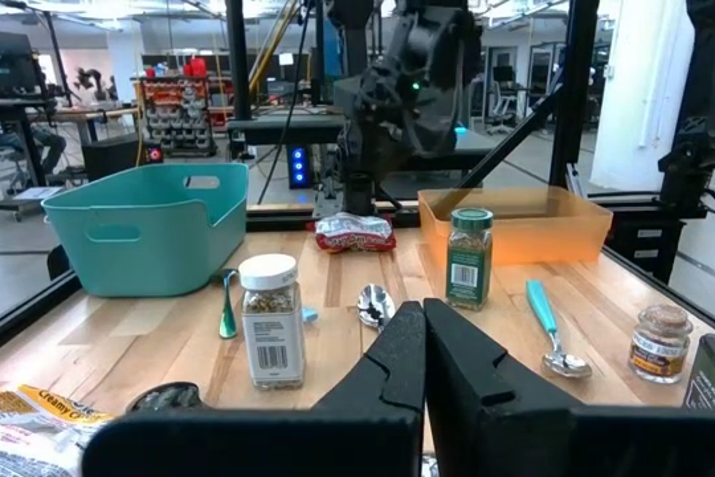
Input: Which lateral side of the teal handle, as seen in the photo, are the fingertips on?
1. left 2. right
Output: 1. left
Input: Compared with the spice jar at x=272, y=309, which side is the teal handle on in the image, left or right?
1. left 2. right
Output: 2. right
